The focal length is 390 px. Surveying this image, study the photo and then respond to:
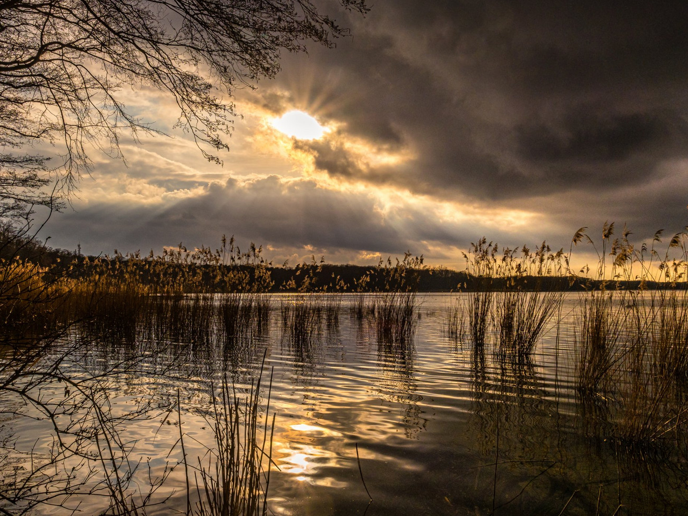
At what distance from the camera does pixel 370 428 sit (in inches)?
131

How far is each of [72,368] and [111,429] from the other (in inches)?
122

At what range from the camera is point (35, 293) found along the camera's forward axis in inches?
346

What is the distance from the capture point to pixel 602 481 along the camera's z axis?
96.8 inches

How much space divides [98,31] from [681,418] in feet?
23.8

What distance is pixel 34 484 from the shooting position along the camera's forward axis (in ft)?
7.27

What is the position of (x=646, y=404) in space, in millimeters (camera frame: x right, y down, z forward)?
(2442, 1187, 3155)

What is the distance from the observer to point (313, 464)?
263cm

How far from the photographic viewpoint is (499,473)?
2.53 m

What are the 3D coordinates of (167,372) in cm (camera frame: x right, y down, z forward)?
(-235, 152, 525)

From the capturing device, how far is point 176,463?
254 centimetres

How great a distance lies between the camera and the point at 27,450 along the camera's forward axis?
8.74 ft

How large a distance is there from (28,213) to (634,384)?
438 cm

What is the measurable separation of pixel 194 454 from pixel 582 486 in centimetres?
250

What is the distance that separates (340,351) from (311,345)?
2.81 ft

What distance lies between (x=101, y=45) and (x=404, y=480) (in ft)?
18.6

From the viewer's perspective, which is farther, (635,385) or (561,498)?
(635,385)

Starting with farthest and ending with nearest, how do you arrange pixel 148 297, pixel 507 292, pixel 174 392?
1. pixel 148 297
2. pixel 507 292
3. pixel 174 392

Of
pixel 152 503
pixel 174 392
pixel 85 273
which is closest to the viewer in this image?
pixel 152 503

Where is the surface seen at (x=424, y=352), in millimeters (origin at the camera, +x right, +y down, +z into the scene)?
(1510, 1779, 7397)

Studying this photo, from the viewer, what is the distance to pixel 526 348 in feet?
22.3

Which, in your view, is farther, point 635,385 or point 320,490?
point 635,385

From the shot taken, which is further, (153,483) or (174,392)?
(174,392)
